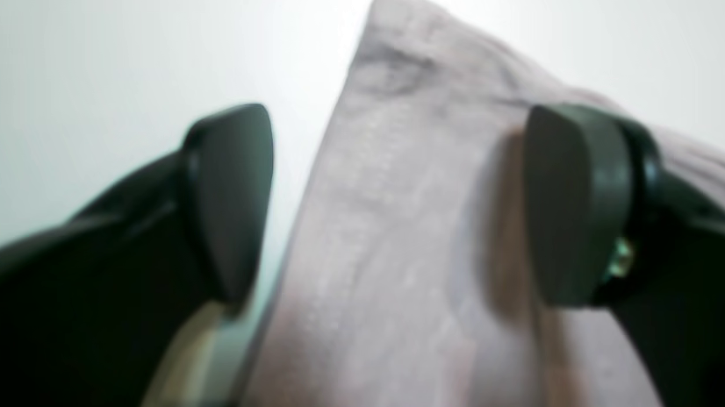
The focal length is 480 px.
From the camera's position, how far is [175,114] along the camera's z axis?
0.423 feet

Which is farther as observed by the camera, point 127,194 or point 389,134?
point 389,134

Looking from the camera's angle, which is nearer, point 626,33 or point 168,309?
point 168,309

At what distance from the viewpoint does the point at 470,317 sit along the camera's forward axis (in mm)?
129

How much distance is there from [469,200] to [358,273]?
36 millimetres

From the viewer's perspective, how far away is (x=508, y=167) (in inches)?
5.13

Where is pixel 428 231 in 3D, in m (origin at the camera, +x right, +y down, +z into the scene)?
(0.018, 0.007, 0.130)

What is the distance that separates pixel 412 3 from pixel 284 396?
0.11 metres

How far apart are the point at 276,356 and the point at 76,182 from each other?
6.8 cm

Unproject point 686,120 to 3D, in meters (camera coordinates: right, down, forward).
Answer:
(0.096, -0.024, 0.131)

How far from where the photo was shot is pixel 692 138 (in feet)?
0.43

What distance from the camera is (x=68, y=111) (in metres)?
0.13

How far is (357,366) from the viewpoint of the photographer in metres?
0.13

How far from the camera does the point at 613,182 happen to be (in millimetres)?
73

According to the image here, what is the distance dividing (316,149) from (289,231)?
0.02 m

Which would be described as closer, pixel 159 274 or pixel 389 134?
pixel 159 274

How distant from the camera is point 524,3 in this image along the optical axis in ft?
0.43

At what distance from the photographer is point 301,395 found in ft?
0.42

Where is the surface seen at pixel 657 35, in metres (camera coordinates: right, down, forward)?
(0.088, -0.050, 0.131)

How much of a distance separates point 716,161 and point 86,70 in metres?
0.18

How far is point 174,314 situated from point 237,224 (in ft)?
0.07
